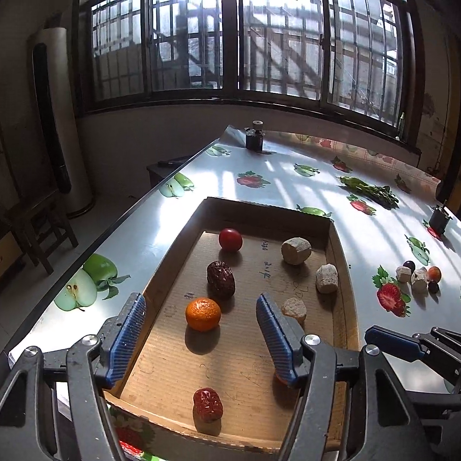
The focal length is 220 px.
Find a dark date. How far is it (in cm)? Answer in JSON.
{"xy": [220, 277], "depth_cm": 22.8}
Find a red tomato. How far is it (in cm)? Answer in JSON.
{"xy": [230, 240], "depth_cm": 27.7}
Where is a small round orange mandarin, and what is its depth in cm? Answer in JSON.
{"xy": [203, 312], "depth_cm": 19.3}
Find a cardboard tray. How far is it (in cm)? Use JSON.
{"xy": [175, 360], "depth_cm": 18.1}
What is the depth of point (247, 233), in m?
0.320
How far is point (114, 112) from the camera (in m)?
1.391
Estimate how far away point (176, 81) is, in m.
1.314
